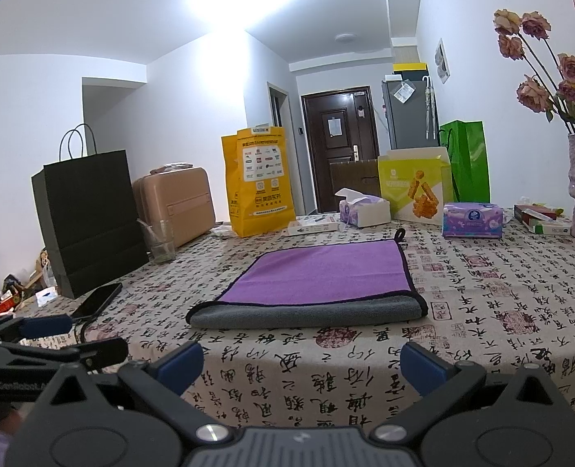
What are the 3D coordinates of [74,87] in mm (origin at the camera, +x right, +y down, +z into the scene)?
(-2225, -1614, 2321)

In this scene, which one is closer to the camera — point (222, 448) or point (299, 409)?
point (222, 448)

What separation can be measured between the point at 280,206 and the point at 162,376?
82.6 cm

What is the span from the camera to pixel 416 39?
3.12m

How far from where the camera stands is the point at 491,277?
37.7cm

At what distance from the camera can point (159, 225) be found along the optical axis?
0.77m

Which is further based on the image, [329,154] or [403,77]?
[329,154]

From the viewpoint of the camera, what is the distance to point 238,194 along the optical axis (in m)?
0.90

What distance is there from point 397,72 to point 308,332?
3.62m

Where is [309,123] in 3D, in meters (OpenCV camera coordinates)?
(0.369, -1.944, 5.096)

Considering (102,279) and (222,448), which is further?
(102,279)

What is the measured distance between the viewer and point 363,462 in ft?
0.14

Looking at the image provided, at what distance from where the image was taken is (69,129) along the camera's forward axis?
92.38 inches

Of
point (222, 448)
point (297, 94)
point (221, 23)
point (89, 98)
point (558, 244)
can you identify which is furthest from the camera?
point (297, 94)

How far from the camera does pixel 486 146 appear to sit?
4.782 feet

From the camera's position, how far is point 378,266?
48.5 cm

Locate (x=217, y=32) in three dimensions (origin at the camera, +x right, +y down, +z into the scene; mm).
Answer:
(-842, -2415, 2968)

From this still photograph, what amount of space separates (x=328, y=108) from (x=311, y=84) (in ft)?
1.76

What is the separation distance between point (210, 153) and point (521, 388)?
352.3cm

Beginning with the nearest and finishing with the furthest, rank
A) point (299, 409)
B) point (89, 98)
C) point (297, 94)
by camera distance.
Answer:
1. point (299, 409)
2. point (89, 98)
3. point (297, 94)

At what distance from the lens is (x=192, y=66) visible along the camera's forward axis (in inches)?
123.44

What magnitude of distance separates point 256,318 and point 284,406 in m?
0.11

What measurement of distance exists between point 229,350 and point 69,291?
542 mm
